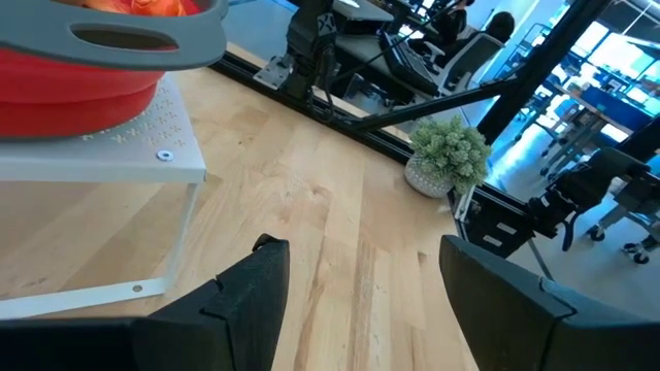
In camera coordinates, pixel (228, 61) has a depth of 65.3 centimetres.
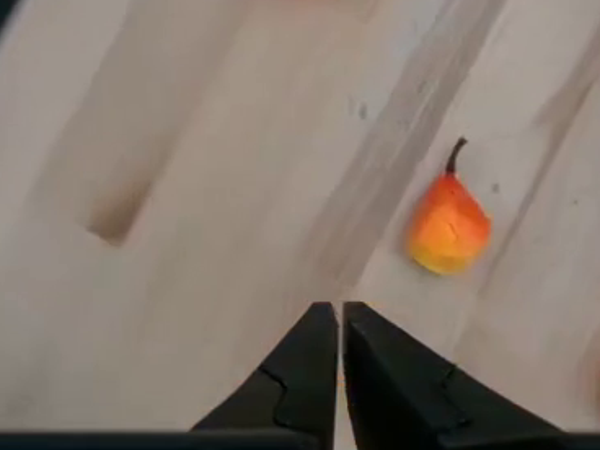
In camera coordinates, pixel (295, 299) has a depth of 21.6 centimetres.
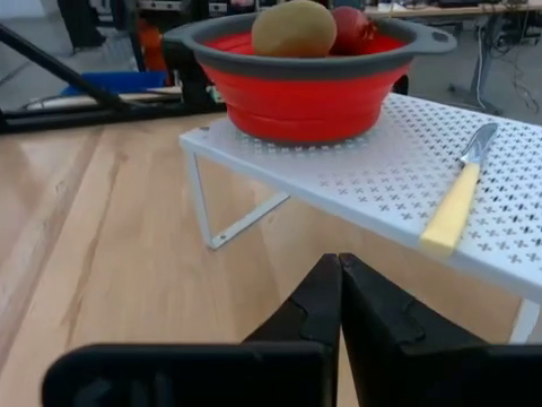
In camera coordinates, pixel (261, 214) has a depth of 45.9 centimetres.
